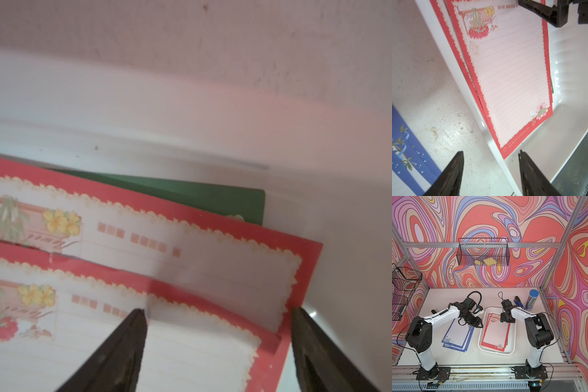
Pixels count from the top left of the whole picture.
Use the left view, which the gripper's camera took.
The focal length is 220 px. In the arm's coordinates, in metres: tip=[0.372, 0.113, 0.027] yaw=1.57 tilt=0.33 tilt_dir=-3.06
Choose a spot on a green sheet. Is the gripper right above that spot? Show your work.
Green sheet: pixel (205, 196)
Going straight down, the gripper lands at: (222, 306)
Offset right in the image ≈ -0.008 m
Offset up in the image ≈ 0.050 m
Image right, in the arm's axes = (cos(yaw), sin(yaw)) = (cos(1.57), sin(1.57)) = (0.001, 1.000)
Image up, in the arm's axes = (-sin(yaw), cos(yaw)) = (-1.000, 0.001)
Move = offset right × image right + offset up × image up = -0.008 × (0.001, 1.000) + 0.050 × (-1.000, 0.001) = (-0.050, -0.008) m
Goal = tip + move = (0.372, 0.113) + (-0.050, -0.008) = (0.322, 0.105) m
Length of the move = √((-0.050)² + (-0.008)²) = 0.051 m
Lined up (within 0.02 m)? 0.051 ≥ 0.02, so no
